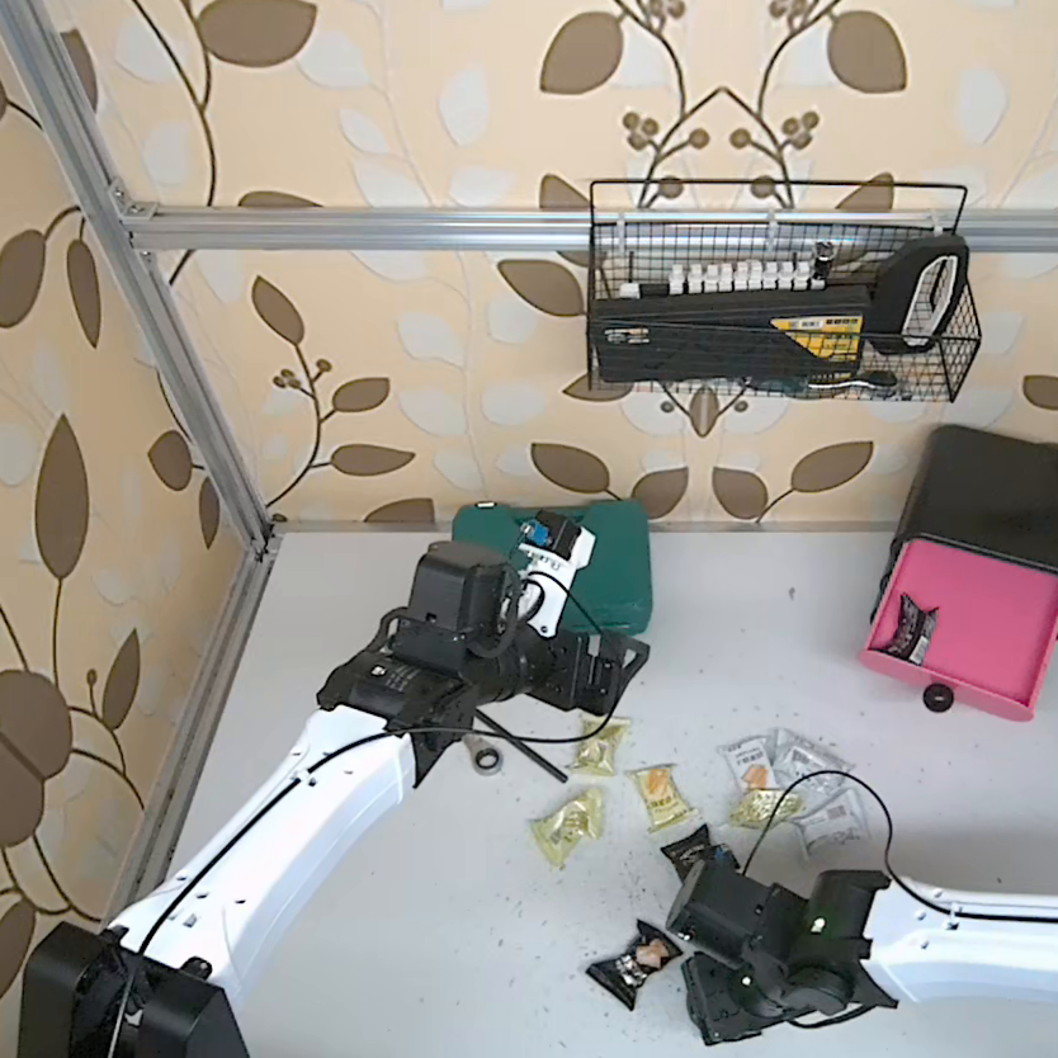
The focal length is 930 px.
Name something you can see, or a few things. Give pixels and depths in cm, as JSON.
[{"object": "white cookie packet orange print", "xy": [751, 759], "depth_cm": 99.3}, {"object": "black tool box in basket", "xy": [703, 322], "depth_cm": 83.4}]
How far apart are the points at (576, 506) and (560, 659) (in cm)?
52.4
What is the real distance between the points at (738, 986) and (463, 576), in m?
0.384
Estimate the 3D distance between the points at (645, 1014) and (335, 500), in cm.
76.5
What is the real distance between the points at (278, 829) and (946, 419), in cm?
91.9
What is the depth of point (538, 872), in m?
0.937
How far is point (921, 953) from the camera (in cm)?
55.1
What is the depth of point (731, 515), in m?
1.261
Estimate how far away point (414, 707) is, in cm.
57.8
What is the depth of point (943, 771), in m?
1.002
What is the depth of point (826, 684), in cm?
107.1
